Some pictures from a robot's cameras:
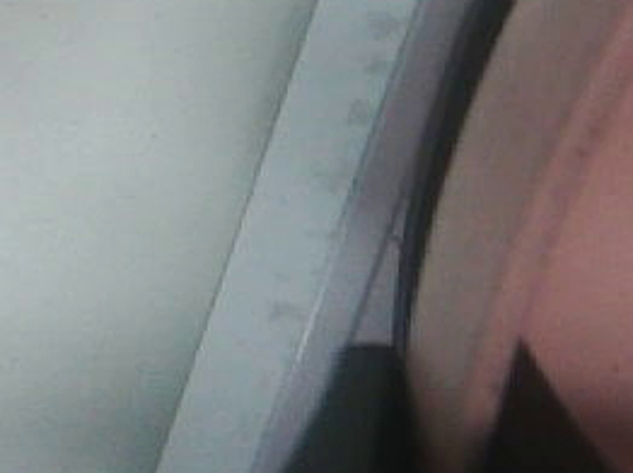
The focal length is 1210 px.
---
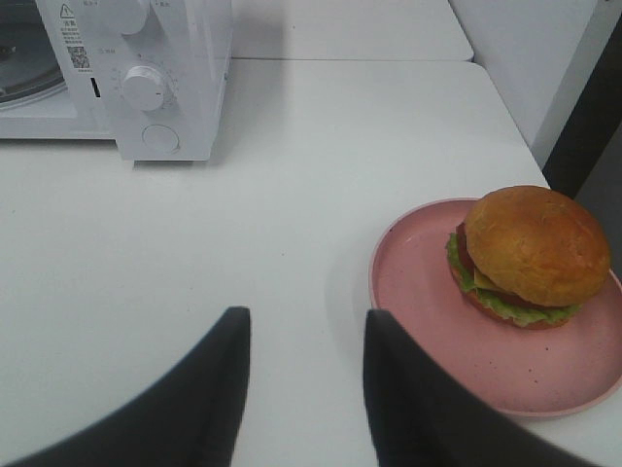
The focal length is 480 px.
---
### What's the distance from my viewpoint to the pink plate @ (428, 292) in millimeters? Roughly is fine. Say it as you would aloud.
four hundred seven millimetres

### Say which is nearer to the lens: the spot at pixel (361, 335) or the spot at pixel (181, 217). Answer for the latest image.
the spot at pixel (361, 335)

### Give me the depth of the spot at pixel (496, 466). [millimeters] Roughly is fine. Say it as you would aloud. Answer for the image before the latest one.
ninety-four millimetres

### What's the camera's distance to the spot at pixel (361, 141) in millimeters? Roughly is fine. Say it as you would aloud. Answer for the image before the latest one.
one hundred seventy-two millimetres

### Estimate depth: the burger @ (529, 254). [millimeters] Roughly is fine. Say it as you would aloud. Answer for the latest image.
three hundred thirty-two millimetres

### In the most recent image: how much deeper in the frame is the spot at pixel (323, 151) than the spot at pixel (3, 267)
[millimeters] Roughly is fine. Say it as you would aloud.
one hundred four millimetres

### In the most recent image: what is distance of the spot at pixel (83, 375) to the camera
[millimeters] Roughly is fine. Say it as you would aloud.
three hundred sixty-two millimetres

